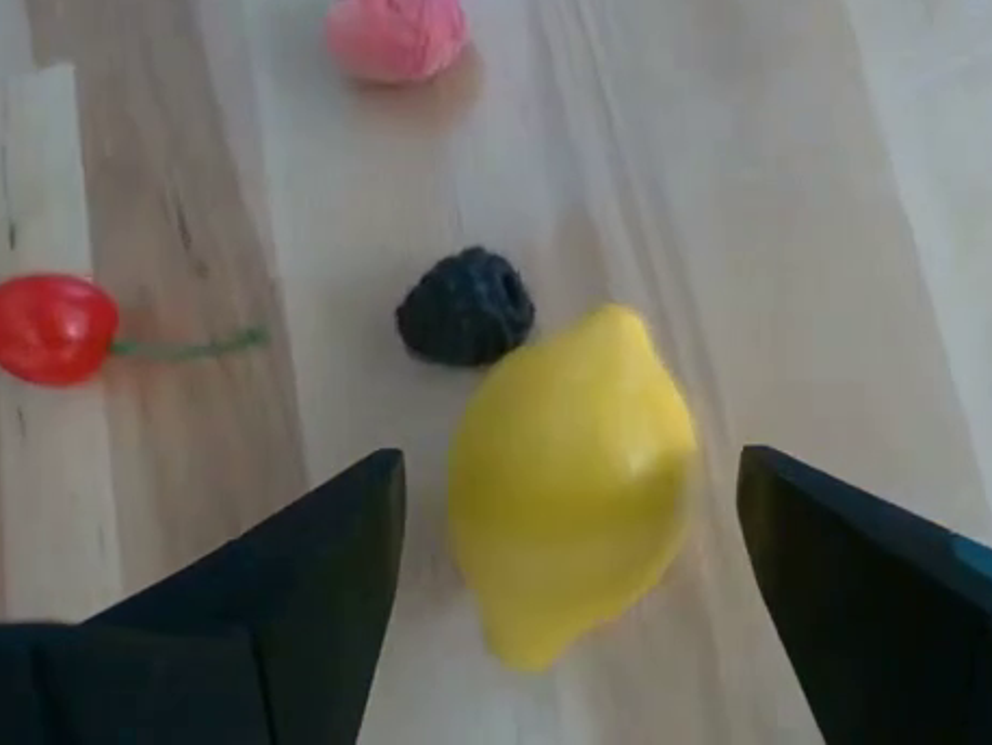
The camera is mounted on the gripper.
Input: How far am I from the yellow toy lemon, measured at the fingertips, in millimeters? Format: JSON
Output: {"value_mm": 5}
